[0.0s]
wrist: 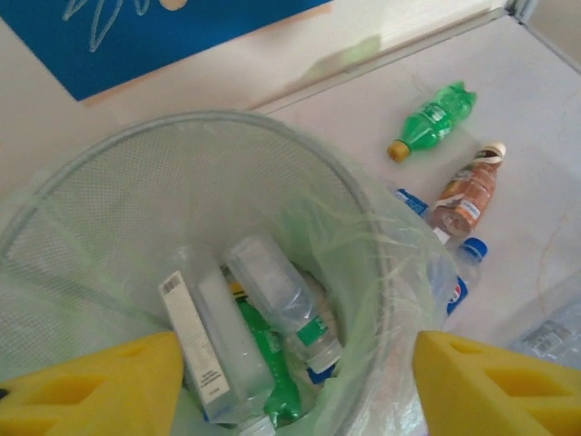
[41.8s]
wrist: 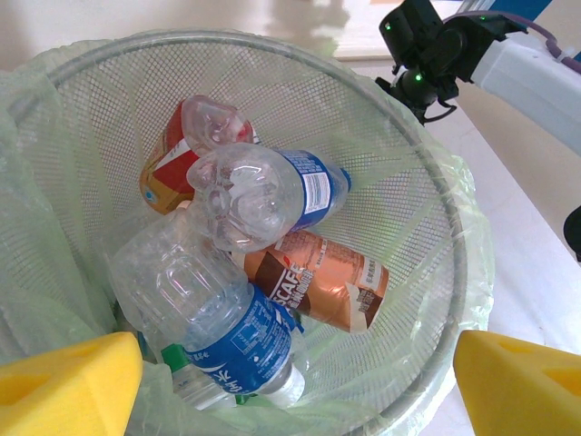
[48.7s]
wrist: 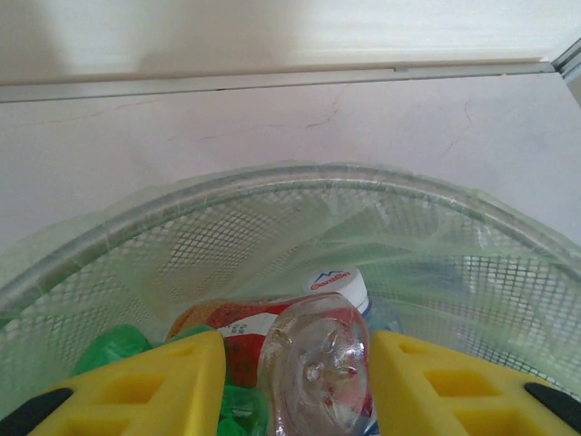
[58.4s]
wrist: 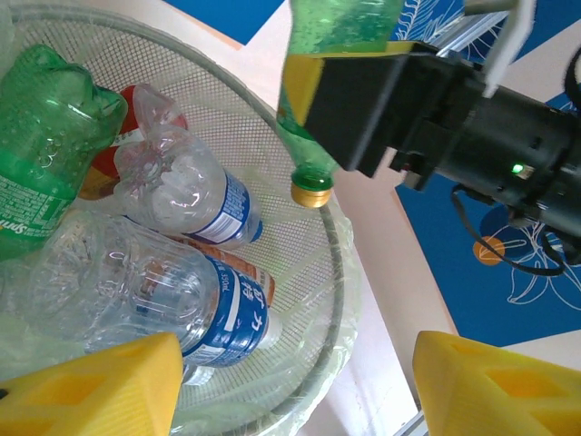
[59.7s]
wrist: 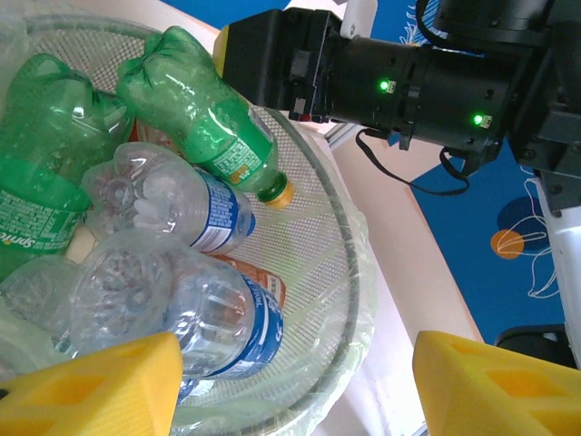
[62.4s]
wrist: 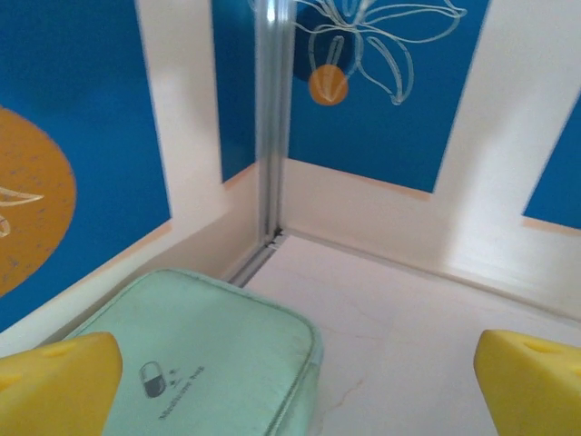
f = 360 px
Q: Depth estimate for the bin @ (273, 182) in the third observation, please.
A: 114 mm.
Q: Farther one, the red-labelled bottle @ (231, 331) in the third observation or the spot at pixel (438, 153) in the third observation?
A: The spot at pixel (438, 153) in the third observation.
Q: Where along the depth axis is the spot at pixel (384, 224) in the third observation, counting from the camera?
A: 138 mm.
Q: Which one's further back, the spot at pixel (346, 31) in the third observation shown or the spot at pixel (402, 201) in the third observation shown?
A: The spot at pixel (346, 31) in the third observation shown.
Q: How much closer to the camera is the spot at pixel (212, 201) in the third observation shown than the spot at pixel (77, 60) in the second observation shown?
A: 93 mm.
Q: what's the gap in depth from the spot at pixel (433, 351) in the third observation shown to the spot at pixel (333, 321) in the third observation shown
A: 66 mm.
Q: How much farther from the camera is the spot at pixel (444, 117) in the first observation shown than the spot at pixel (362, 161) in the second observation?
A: 229 mm.
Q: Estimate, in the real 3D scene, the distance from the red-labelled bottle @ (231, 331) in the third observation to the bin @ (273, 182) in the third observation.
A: 56 mm.
